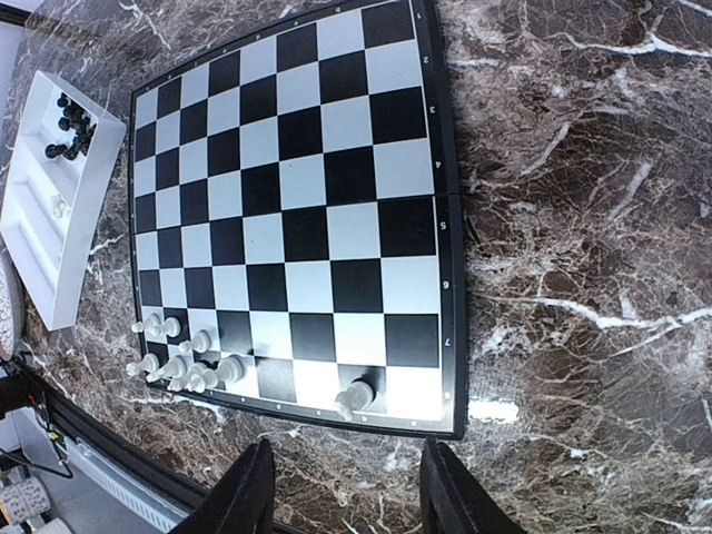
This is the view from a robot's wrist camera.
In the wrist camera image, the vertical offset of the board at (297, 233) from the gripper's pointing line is 0.6 cm up.
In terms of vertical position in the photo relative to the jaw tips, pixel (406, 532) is further down.
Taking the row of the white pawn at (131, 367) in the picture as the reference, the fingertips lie below it.
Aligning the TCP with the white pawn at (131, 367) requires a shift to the left.
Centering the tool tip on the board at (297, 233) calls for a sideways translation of 3.1 cm left.
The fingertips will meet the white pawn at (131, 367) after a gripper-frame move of 18.0 cm left, 10.8 cm down and 15.2 cm forward.
